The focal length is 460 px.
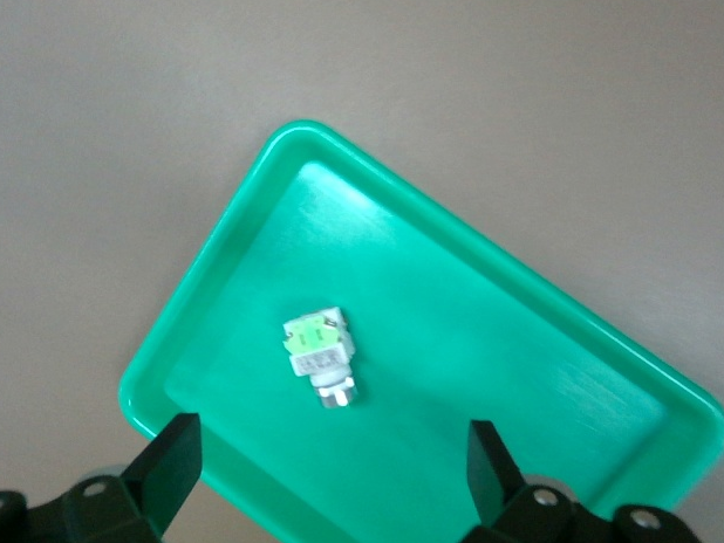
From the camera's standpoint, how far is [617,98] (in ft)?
0.911

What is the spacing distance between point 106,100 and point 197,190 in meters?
0.094

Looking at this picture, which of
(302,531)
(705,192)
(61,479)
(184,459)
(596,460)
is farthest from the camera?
(61,479)

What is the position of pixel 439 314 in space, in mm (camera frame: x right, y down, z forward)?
(53, 29, 307)

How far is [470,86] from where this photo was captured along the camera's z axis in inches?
11.38

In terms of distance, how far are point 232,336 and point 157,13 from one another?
23.2 centimetres

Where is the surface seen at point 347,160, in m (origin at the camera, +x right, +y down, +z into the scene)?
(-0.009, -0.069, 0.285)

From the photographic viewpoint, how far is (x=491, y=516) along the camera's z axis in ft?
0.379

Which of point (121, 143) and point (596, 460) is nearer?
point (596, 460)

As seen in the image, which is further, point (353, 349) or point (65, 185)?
point (65, 185)

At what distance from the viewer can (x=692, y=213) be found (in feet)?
0.914

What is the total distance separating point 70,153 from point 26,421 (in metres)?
0.218

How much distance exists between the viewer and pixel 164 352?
32.9cm

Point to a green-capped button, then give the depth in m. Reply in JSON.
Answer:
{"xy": [319, 357], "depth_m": 0.291}

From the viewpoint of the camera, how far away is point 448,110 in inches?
11.52

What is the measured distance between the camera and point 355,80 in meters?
0.299

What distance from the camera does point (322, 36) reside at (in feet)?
0.980

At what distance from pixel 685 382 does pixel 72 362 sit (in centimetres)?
42.7
